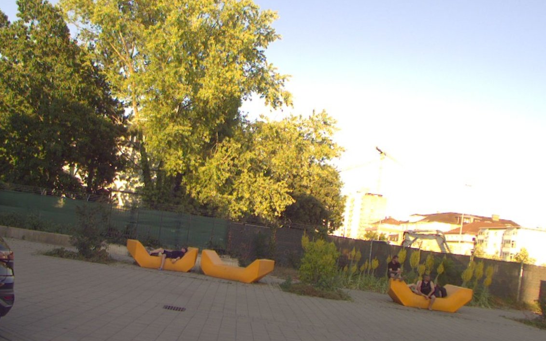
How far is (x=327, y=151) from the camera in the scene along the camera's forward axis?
115 ft

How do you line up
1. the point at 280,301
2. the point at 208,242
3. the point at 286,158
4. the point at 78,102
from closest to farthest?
the point at 280,301 → the point at 208,242 → the point at 78,102 → the point at 286,158

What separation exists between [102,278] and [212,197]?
2381cm

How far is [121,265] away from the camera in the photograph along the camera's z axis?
54.1 feet

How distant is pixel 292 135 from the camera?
35766 mm

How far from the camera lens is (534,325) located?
706 inches

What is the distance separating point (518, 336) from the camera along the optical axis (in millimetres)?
14066

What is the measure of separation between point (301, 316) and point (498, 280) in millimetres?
17327

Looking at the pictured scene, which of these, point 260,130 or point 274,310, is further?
point 260,130

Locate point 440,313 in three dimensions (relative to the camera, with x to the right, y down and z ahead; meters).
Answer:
(5.75, 4.80, 17.11)

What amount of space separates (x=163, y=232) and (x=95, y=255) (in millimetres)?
6817

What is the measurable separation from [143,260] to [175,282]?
3.74 meters

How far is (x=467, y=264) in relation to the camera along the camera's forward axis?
25.3 meters

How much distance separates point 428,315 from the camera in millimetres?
15822

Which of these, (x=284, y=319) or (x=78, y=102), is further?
(x=78, y=102)

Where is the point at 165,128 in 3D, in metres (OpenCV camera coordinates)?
(-7.72, -2.93, 33.85)

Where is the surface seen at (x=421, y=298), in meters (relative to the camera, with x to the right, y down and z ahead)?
(5.39, 4.56, 18.17)

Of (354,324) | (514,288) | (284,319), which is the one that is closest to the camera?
(284,319)

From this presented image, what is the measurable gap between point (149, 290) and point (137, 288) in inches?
15.2

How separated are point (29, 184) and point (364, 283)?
2440cm

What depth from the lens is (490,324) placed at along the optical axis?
15984 millimetres

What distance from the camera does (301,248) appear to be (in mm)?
24735

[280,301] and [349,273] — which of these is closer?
[280,301]
